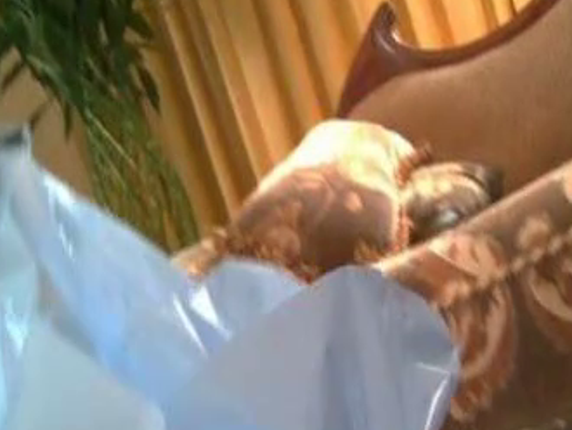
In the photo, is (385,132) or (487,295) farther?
(385,132)

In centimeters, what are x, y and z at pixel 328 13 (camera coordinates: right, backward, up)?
(19.3, -250.8, 64.7)

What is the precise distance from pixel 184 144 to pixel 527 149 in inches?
71.48

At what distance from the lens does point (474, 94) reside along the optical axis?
1.510 meters

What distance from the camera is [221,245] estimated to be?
107.4cm

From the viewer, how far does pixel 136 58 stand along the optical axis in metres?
2.176

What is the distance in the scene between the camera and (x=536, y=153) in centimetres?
139.3

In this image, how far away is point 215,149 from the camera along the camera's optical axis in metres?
2.841

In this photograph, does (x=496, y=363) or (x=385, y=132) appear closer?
(x=496, y=363)

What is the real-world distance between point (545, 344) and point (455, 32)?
178.2cm

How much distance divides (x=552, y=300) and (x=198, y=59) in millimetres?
2330

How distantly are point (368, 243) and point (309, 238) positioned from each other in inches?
4.16

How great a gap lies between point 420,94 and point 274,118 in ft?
3.944

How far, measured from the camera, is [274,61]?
266.5 cm

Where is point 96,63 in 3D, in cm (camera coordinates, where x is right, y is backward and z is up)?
(-61.8, -203.8, 37.0)

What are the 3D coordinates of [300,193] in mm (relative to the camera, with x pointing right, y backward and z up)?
(30, -1036, 28)

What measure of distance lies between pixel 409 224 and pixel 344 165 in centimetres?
18.8

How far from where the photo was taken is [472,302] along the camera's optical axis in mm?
695

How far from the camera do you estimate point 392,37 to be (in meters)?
1.725

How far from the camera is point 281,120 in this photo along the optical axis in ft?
8.883
